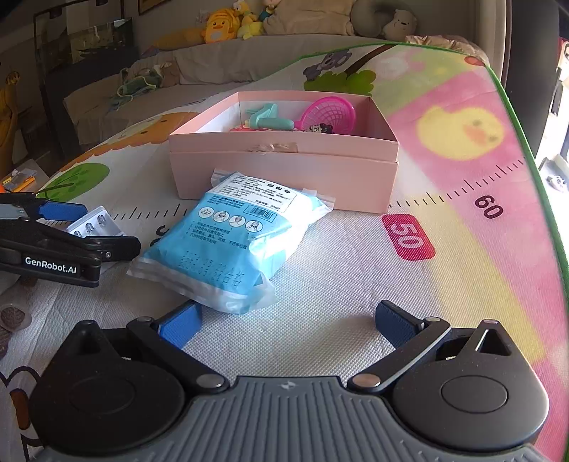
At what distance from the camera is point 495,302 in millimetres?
137

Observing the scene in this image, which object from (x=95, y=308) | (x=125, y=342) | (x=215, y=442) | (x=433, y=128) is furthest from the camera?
(x=433, y=128)

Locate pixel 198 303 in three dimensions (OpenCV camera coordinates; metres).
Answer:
(-0.048, 0.034, 0.134)

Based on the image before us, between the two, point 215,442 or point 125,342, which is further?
point 125,342

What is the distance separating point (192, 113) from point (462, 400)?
592 mm

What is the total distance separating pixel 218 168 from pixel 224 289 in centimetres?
12.4

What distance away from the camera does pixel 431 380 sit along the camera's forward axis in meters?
0.051

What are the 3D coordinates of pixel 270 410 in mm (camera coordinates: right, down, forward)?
(-4, 35, 47)

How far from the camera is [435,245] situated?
18.9 cm

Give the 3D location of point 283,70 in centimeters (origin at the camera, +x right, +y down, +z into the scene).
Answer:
(-1.8, -52.7, 70.9)

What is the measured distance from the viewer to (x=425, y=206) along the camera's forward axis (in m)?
0.227

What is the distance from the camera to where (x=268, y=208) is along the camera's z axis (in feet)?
0.519

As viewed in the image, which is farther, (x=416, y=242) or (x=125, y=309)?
(x=416, y=242)

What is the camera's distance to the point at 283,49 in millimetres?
1041

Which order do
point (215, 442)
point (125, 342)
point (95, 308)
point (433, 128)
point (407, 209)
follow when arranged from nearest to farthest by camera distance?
point (215, 442), point (125, 342), point (95, 308), point (407, 209), point (433, 128)

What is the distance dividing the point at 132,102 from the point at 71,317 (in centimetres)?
151.4

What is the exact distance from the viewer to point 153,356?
2.57 inches

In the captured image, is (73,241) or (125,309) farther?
(125,309)

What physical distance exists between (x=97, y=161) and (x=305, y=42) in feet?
3.513

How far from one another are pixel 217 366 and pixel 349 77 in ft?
1.804

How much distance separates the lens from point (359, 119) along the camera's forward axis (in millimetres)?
338

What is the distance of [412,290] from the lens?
0.159 meters

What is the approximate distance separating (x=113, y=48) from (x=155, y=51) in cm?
66.4
